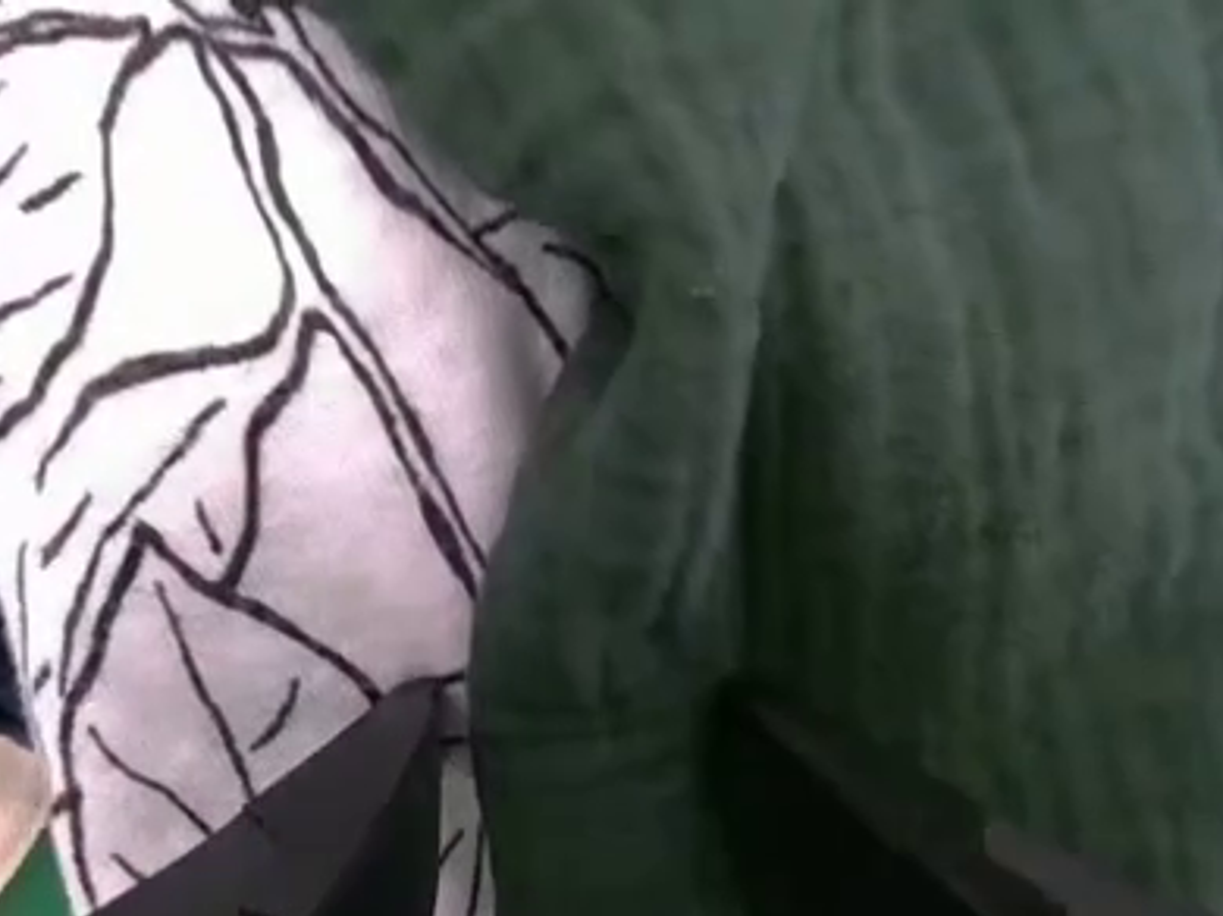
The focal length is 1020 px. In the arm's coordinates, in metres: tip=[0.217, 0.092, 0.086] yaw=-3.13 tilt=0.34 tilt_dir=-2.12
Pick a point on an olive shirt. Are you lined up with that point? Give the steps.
Olive shirt: at (600, 632)
Spot straight below the gripper: (582, 738)
Gap right in the image ≈ -0.003 m
Gap up in the image ≈ 0.013 m
Image right, in the arm's axes = (cos(yaw), sin(yaw)) = (cos(-3.13), sin(-3.13)) = (-1.000, -0.012)
Image up, in the arm's axes = (-sin(yaw), cos(yaw)) = (0.012, -1.000)
Move = gap right × image right + gap up × image up = -0.003 × (-1.000, -0.012) + 0.013 × (0.012, -1.000) = (0.003, -0.013) m
New position = tip + move = (0.217, 0.092) + (0.003, -0.013) = (0.220, 0.079) m
Length of the move = √(0.003² + (-0.013)²) = 0.013 m
Lined up (within 0.02 m)? 0.013 < 0.02, so yes
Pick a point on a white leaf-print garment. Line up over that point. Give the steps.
White leaf-print garment: at (211, 412)
Spot straight below the gripper: (582, 738)
Gap right in the image ≈ -0.038 m
Gap up in the image ≈ 0.033 m
Image right, in the arm's axes = (cos(yaw), sin(yaw)) = (cos(-3.13), sin(-3.13)) = (-1.000, -0.012)
Image up, in the arm's axes = (-sin(yaw), cos(yaw)) = (0.012, -1.000)
Move = gap right × image right + gap up × image up = -0.038 × (-1.000, -0.012) + 0.033 × (0.012, -1.000) = (0.038, -0.033) m
New position = tip + move = (0.217, 0.092) + (0.038, -0.033) = (0.255, 0.059) m
Length of the move = √(0.038² + (-0.033)²) = 0.050 m
Lined up already (within 0.02 m)? 0.050 ≥ 0.02, so no
